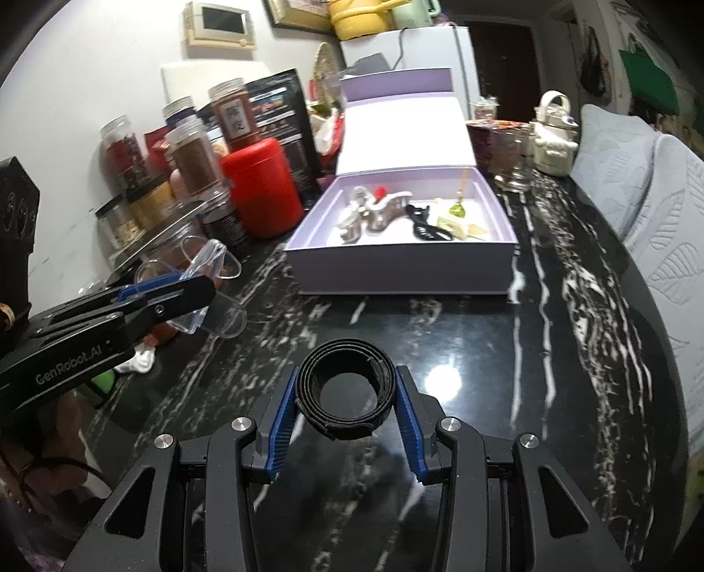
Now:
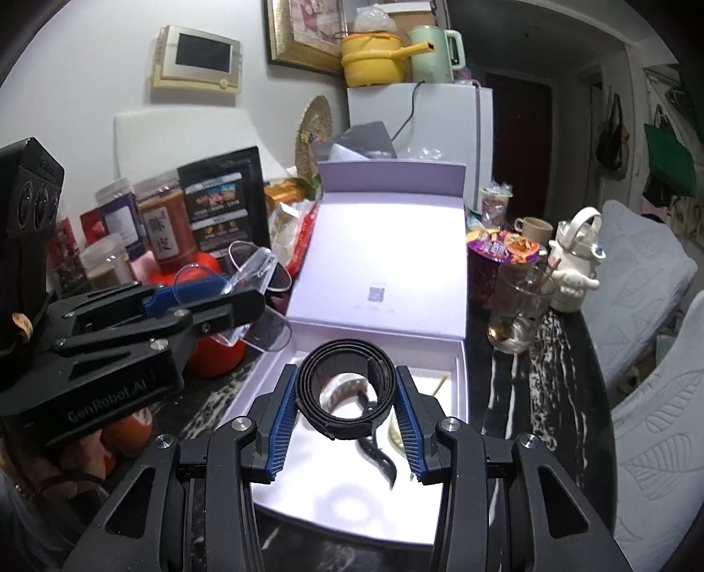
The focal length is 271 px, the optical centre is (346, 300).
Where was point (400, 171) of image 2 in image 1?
[402, 78]
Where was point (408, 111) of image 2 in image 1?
[397, 53]
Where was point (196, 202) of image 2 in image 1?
[250, 110]
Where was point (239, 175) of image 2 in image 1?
[284, 88]
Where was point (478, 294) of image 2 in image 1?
[482, 160]
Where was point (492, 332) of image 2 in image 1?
[498, 178]
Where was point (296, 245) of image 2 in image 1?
[333, 135]
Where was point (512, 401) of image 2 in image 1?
[526, 213]
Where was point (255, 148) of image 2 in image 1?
[293, 70]
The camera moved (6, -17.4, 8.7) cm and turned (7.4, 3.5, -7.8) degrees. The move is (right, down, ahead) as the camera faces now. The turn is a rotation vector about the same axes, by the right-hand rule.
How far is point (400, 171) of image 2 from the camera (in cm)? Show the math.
Same point in image 1: (402, 78)
Lens distortion: too large to triangulate
Estimated depth ≈ 36.2 cm
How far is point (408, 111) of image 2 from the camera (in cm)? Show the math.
Same point in image 1: (397, 53)
Lens distortion: too large to triangulate
Estimated depth ≈ 73.2 cm
